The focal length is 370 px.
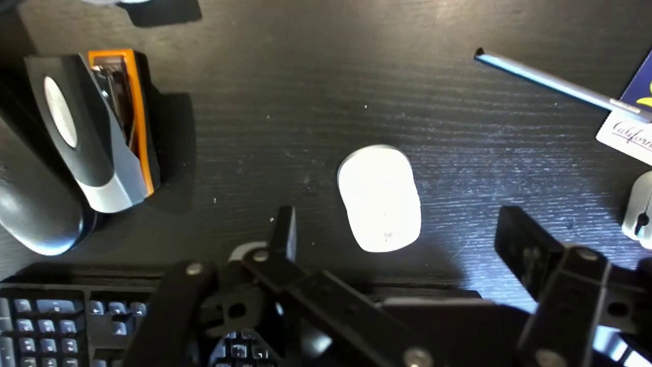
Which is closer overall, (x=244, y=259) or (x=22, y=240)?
(x=244, y=259)

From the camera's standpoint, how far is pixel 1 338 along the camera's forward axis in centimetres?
33.6

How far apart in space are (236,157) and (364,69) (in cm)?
13.0

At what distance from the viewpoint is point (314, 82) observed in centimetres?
30.4

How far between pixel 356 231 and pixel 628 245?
251mm

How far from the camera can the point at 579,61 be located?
0.975 feet

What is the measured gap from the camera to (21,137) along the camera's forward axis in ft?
0.91

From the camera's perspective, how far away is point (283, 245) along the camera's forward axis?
0.13 m

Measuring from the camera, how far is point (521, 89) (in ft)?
1.00

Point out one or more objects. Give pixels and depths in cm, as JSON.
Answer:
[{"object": "white mouse", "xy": [382, 204], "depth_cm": 30.6}, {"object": "stapler", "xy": [97, 138], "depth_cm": 24.9}, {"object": "pen", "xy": [547, 78], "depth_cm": 29.8}]

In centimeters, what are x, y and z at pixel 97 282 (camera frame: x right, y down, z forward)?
(-21.1, 9.0, 34.3)

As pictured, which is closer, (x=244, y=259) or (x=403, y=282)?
(x=244, y=259)

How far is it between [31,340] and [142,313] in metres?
0.11

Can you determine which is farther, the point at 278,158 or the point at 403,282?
the point at 403,282

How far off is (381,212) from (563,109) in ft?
0.56

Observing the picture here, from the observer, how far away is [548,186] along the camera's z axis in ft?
1.07

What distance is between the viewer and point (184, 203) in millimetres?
332

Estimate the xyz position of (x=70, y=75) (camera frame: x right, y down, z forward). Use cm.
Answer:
(-15.8, -6.7, 22.9)
